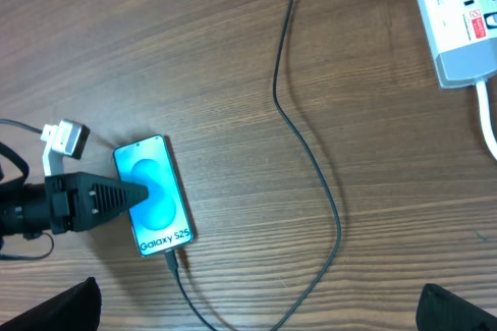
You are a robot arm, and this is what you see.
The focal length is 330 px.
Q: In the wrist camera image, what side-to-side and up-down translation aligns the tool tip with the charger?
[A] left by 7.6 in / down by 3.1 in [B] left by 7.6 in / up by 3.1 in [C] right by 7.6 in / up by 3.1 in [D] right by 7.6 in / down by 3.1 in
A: C
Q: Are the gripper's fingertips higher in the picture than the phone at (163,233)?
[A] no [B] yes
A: A
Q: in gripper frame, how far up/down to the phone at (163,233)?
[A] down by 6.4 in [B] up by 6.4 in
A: A
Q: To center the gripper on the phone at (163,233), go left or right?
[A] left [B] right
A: A
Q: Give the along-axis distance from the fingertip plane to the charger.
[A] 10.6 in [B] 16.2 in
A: A
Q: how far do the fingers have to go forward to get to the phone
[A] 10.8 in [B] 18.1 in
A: A
